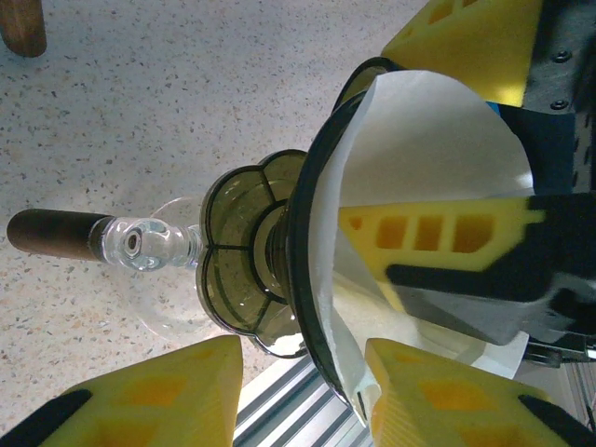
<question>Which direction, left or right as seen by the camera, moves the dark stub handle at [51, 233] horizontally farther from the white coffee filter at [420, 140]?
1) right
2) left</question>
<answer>2) left</answer>
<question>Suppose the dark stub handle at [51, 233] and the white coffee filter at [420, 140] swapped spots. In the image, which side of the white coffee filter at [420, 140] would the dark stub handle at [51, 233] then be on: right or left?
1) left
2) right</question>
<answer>2) right</answer>
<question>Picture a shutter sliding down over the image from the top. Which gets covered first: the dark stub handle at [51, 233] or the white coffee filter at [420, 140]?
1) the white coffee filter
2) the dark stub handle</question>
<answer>1) the white coffee filter</answer>
